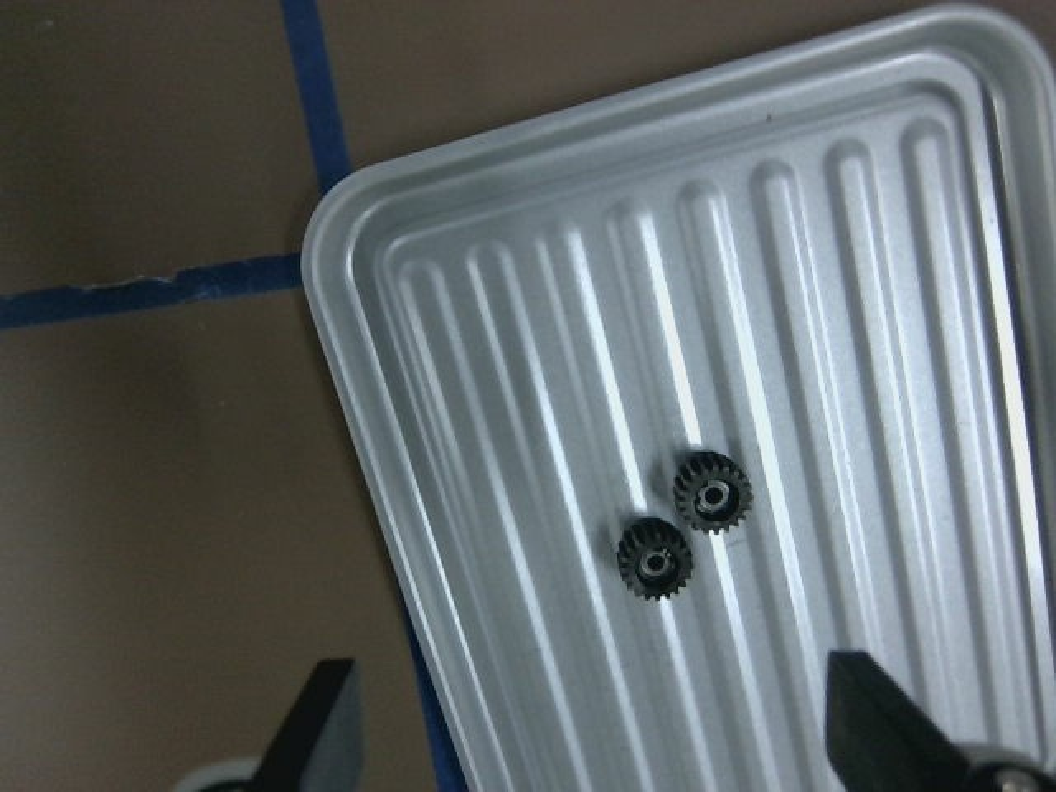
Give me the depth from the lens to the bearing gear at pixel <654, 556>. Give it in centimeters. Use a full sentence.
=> The range from the camera to the bearing gear at pixel <654, 556> is 23 centimeters.
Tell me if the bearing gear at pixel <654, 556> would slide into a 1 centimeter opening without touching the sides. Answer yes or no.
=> No.
